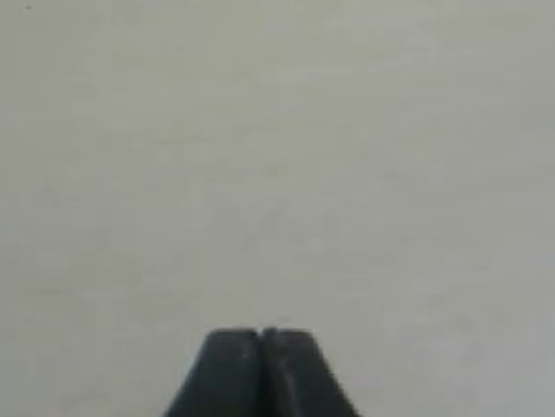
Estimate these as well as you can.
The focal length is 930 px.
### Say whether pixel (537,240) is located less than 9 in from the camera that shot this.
no

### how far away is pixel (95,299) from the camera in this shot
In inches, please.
15.5

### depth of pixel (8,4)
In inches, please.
20.8

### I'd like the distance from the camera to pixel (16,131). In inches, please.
17.9

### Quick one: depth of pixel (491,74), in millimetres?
580

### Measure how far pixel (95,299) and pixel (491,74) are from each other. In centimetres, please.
30.7

